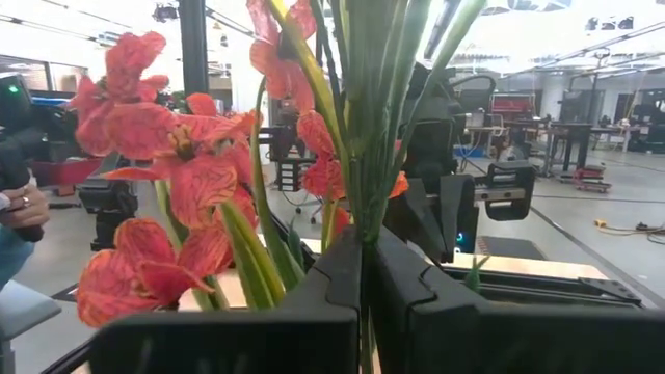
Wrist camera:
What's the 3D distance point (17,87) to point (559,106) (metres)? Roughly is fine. That's roughly 5.9 meters.
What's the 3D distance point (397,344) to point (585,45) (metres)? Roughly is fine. That's roughly 6.2 meters.
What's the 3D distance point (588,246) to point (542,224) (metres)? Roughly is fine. That's roughly 0.6 meters.
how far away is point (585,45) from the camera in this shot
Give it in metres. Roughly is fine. 4.7 meters, roughly.
